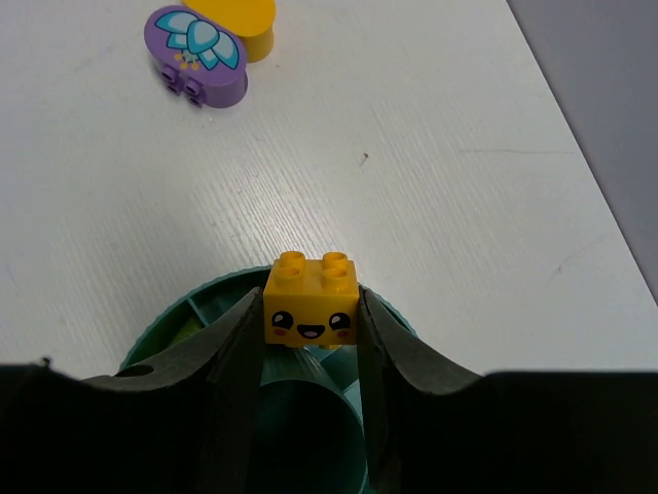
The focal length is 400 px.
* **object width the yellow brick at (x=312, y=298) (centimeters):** 3.1
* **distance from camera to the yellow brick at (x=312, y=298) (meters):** 0.133
